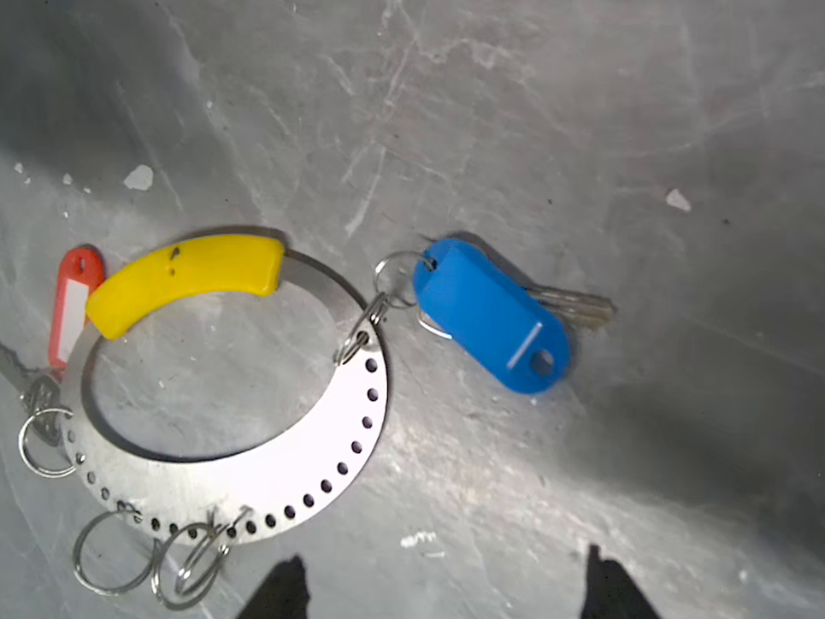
If you average the pixel positions of the red tag located at (81, 272) and the blue tag located at (474, 301), is the result to the left or right of the red tag located at (81, 272)?

right

If paper is unrolled rightward across the image from beyond both, which of the red tag located at (81, 272) or the blue tag located at (474, 301) vanishes under it second?

the blue tag

